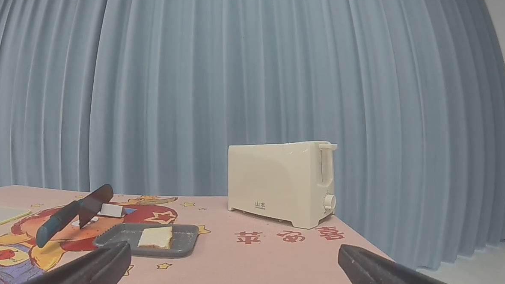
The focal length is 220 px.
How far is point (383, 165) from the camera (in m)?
1.146
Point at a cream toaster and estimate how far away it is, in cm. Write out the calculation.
Pixel: (280, 182)
Endpoints: (281, 220), (282, 144)
Apparent span = √((282 - 281)² + (220 - 144)²) = 76 px
Physical span ≈ 14.9 cm
Distance from the camera = focal length × physical span / apparent span = 220 × 14.9 / 76 = 43.1 cm
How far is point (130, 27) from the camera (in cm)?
123.7
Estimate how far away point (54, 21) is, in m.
1.306
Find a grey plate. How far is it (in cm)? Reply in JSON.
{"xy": [186, 234], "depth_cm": 36.4}
